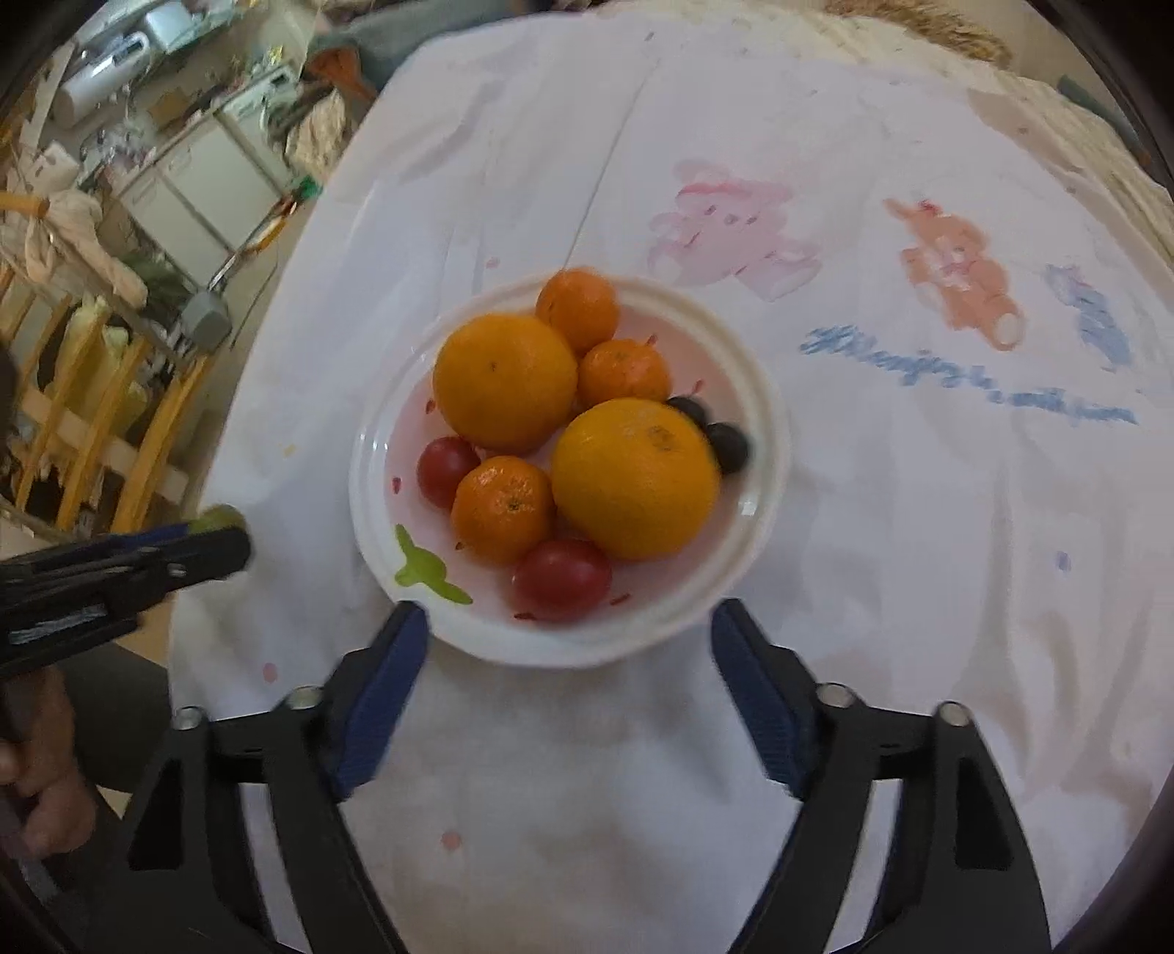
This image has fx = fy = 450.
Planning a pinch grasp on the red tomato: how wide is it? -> ~3.8 cm
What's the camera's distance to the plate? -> ~17.0 cm
